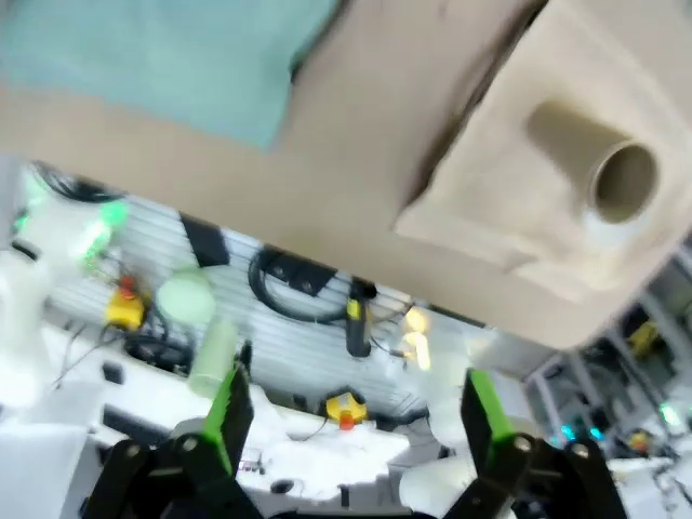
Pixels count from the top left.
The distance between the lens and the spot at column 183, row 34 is 33.0 centimeters.
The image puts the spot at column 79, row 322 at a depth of 78.0 centimeters.
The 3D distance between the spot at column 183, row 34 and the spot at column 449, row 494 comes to 72.1 centimeters.
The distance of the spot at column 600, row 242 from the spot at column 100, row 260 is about 85.9 centimeters.
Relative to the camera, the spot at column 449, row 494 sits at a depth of 54.3 centimeters.
